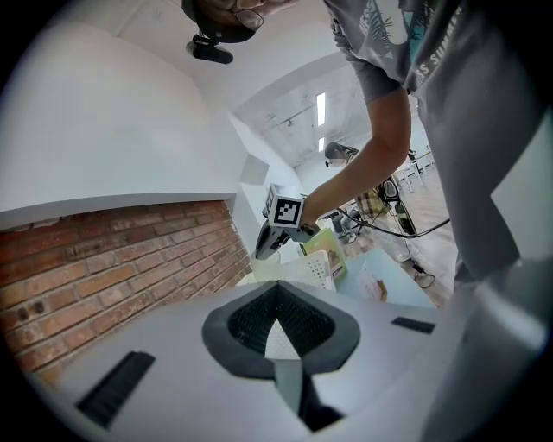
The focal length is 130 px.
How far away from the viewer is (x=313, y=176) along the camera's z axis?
4.166 meters

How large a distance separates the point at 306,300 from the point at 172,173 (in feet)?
2.159

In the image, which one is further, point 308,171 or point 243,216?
point 308,171

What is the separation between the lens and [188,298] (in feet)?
1.410

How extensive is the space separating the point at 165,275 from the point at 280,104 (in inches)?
116.62

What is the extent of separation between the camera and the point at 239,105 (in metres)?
0.857

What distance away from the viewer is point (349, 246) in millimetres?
2257

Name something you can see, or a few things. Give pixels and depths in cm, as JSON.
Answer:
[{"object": "basket", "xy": [319, 270], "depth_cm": 41.1}]

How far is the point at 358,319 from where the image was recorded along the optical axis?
5.4 cm

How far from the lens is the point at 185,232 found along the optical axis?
0.554m

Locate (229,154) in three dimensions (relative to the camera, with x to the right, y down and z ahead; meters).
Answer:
(-0.329, -0.444, 0.836)

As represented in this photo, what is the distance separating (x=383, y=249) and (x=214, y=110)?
266.9 centimetres

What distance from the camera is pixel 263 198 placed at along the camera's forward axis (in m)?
1.077

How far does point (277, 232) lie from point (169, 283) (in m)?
0.486

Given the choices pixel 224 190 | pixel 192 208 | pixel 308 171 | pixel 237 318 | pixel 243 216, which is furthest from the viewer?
pixel 308 171

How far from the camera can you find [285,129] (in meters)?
2.769

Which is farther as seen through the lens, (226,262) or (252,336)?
(226,262)

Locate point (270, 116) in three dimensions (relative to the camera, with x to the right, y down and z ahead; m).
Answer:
(-0.128, -2.049, 2.227)
